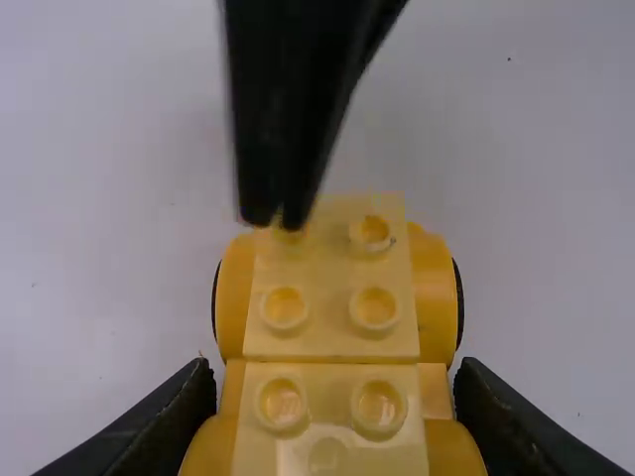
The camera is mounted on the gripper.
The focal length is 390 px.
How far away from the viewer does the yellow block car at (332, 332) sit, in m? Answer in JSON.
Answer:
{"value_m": 0.067}
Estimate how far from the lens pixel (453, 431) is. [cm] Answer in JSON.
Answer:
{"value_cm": 6.9}
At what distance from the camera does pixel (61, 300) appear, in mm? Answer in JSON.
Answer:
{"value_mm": 124}
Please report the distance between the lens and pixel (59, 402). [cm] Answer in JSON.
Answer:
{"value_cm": 10.6}
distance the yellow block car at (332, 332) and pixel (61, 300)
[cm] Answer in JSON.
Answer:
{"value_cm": 10.4}
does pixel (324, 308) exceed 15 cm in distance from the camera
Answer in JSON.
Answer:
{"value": false}
